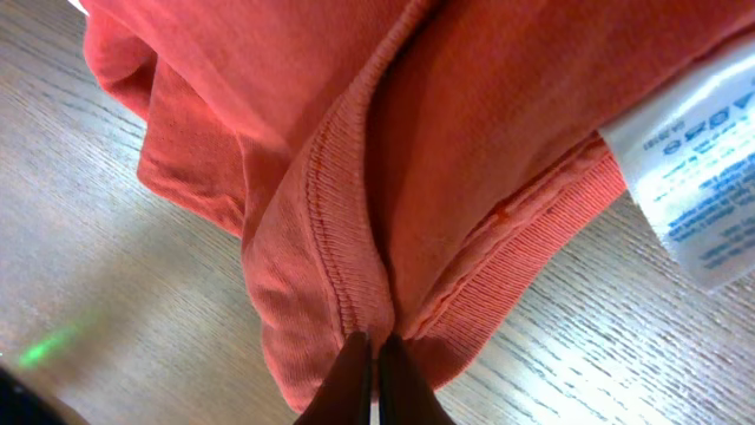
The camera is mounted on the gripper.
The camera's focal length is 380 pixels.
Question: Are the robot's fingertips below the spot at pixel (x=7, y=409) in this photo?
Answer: no

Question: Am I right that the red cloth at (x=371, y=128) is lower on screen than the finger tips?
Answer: no

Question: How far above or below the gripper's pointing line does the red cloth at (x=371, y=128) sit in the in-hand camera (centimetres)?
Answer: 5.0 up

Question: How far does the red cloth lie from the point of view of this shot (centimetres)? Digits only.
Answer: 9.6

